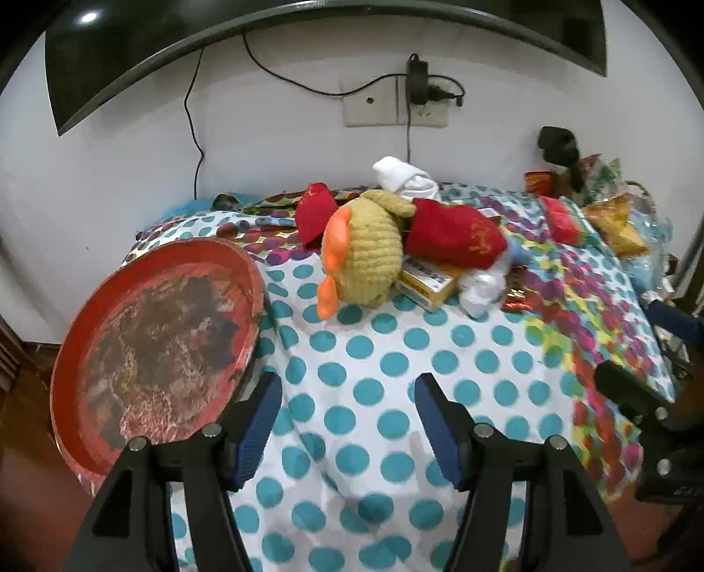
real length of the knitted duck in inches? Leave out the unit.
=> 4
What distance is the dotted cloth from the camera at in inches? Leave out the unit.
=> 9
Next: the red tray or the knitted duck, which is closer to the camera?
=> knitted duck
